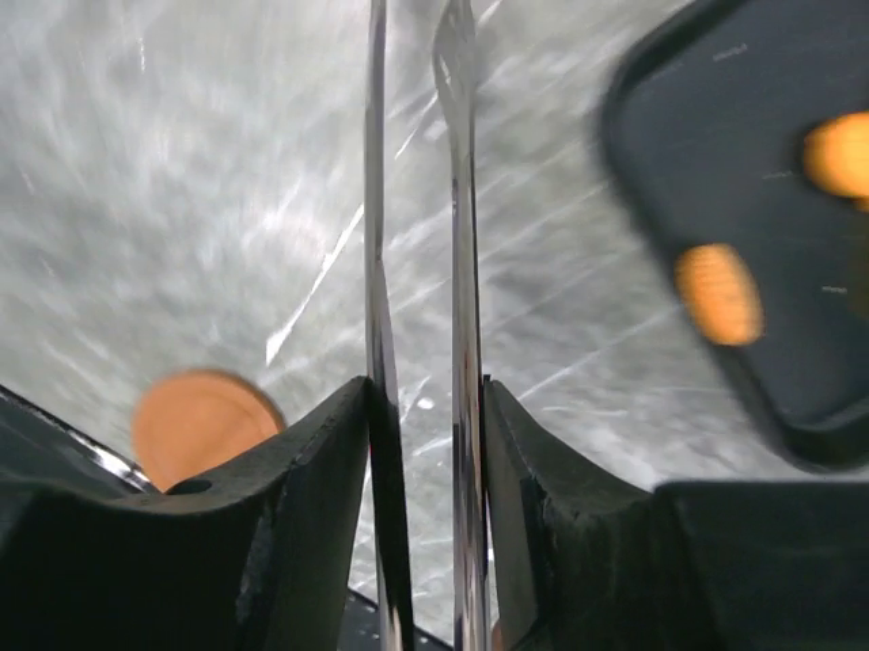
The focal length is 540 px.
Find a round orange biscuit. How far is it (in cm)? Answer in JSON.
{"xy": [713, 278], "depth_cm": 23.4}
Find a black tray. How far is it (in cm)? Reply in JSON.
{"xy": [713, 105], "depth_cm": 24.4}
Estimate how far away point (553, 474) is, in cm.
8.1
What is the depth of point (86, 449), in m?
0.31
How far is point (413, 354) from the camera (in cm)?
28.7
